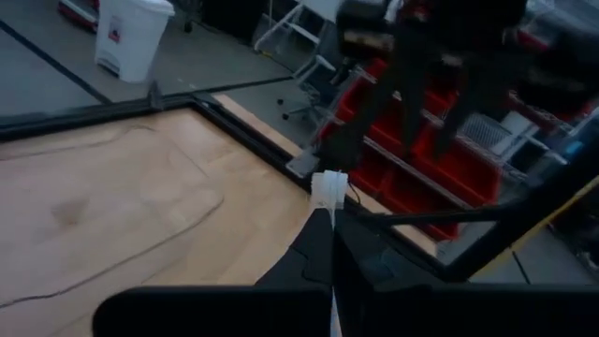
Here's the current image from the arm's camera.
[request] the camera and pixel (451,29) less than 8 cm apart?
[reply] No.
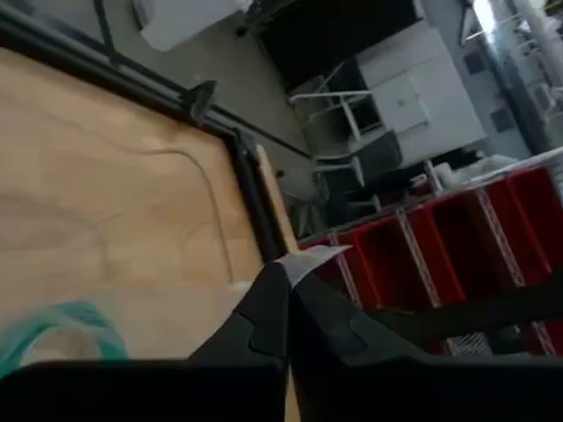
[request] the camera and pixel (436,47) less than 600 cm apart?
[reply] Yes.
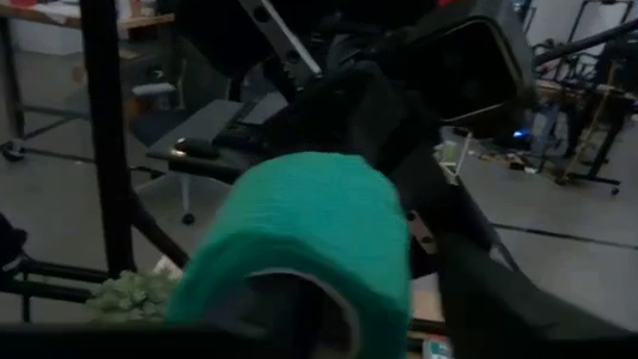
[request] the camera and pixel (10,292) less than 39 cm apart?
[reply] No.
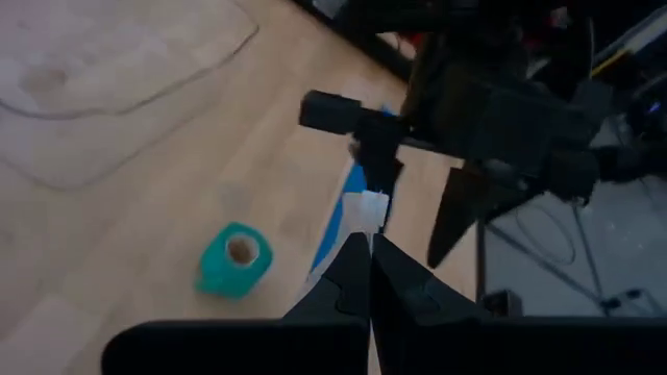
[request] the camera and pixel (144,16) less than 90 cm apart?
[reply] Yes.
